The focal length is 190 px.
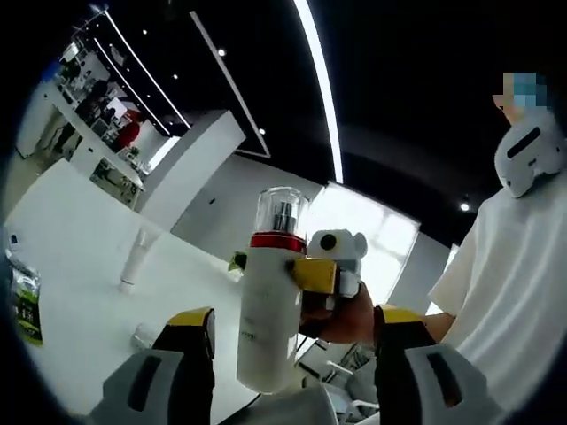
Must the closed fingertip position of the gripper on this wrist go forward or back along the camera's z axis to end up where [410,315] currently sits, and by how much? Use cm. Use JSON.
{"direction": "back", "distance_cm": 4.2}

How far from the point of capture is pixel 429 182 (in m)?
2.011

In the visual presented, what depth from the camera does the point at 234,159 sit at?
3825 millimetres

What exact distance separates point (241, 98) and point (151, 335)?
3.060 meters

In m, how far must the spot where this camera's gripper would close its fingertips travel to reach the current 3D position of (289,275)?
0.015

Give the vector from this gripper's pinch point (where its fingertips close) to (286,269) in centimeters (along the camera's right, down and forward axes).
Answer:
(-0.1, -1.9, 0.2)

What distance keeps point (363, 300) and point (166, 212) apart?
10.074ft

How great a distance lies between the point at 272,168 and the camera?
3.498 m

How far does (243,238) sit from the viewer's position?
2983 millimetres

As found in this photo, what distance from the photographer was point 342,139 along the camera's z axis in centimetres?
236.8

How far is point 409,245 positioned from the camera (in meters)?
2.428

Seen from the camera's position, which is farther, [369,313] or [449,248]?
[449,248]

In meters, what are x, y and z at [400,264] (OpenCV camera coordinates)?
(1.562, 0.581, 2.360)

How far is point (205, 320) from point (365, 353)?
7.247 ft

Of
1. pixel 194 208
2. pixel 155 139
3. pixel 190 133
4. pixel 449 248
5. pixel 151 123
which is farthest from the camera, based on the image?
pixel 155 139

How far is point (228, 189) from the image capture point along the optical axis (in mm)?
3473

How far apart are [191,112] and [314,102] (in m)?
3.218

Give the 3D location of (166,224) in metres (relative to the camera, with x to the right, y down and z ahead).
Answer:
(-2.048, 0.002, 2.563)

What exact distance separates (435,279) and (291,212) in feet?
9.796

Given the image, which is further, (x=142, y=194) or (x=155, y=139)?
(x=155, y=139)

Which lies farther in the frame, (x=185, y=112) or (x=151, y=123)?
(x=151, y=123)

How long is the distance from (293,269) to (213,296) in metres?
0.794

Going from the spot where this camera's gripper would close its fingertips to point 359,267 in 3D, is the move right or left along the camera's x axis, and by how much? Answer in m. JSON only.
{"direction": "right", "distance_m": 0.090}

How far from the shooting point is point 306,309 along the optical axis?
213mm

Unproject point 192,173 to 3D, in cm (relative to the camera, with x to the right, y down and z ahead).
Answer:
(-157.3, -79.4, 257.8)

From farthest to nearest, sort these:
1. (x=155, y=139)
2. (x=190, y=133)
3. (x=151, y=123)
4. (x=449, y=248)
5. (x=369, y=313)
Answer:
(x=155, y=139) → (x=151, y=123) → (x=190, y=133) → (x=449, y=248) → (x=369, y=313)

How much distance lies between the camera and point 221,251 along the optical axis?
2.953 metres
